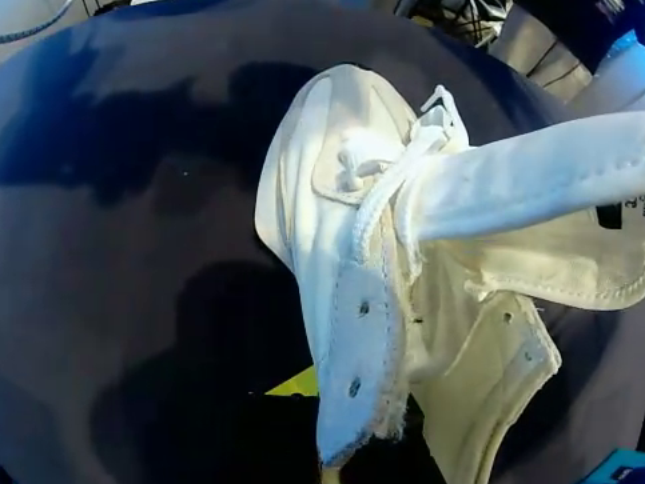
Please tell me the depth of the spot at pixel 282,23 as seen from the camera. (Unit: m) 0.243 m
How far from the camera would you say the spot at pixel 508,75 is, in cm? 30.0 cm
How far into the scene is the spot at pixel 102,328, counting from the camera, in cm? 14.2 cm
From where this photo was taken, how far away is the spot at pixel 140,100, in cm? 19.1 cm
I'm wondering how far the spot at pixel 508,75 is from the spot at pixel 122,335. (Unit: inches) 21.1 in
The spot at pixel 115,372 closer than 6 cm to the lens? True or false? false
